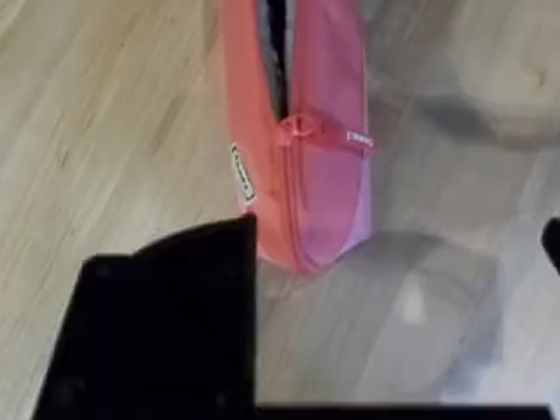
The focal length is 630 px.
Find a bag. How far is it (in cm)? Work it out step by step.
Pixel: (295, 100)
Edge pixels: (226, 84), (363, 71)
Apparent span = √((363 - 226)² + (84 - 71)²) = 138 px
Actual span ≈ 8.0 cm
Distance = focal length × actual span / apparent span = 630 × 8.0 / 138 = 36.5 cm
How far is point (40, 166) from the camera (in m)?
0.431
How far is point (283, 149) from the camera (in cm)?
32.7
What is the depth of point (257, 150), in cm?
33.9
